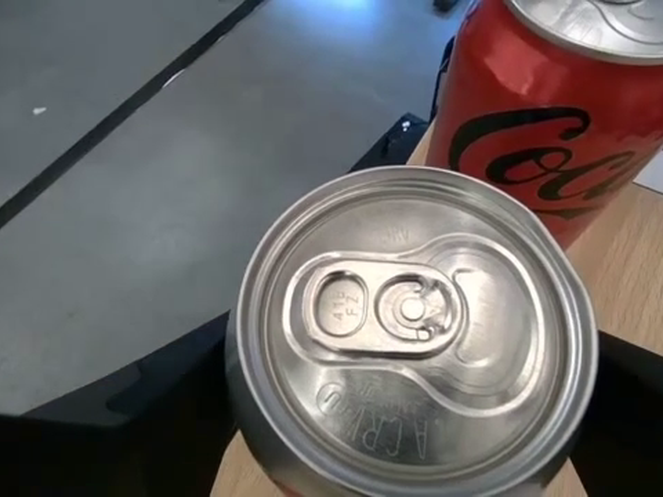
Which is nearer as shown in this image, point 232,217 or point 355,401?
point 355,401

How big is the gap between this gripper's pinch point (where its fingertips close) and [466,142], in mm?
63

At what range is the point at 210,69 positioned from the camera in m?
1.72

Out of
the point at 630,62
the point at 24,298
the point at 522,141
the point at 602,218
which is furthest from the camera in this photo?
the point at 24,298

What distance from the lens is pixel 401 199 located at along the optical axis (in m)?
0.09

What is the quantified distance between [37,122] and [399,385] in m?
1.95

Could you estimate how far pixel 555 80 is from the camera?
10.1cm

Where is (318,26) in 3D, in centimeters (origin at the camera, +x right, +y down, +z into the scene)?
(-5.4, -90.6, 183.0)

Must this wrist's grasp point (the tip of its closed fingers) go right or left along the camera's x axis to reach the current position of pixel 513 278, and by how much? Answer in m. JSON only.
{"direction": "right", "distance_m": 0.022}

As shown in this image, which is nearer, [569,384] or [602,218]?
[569,384]

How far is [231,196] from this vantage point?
4.724 feet

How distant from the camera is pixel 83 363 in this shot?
118.9 cm

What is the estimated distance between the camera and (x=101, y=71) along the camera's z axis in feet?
5.72

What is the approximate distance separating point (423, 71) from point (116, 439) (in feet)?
5.98

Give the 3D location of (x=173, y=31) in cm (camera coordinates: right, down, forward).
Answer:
(-65.3, -89.7, 184.4)

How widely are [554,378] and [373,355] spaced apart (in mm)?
29

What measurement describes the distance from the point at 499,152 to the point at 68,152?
174.6cm

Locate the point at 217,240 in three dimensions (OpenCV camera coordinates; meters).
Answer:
(-0.346, -0.023, 1.362)

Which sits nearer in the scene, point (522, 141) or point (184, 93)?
point (522, 141)

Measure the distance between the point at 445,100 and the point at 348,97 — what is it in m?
1.58

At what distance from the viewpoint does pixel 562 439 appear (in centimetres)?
6.7

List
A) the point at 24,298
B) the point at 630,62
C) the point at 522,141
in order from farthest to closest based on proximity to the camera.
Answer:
the point at 24,298 > the point at 522,141 > the point at 630,62

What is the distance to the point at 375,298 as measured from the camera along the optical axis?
7.6cm

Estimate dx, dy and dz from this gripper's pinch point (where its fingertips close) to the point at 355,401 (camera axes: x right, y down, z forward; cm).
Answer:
(-0.7, 0.4, -3.9)

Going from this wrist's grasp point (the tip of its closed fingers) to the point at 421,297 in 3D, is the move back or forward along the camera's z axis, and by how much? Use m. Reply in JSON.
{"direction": "back", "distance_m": 0.034}

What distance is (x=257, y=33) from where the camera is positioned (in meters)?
1.82

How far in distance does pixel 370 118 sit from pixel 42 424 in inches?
64.09
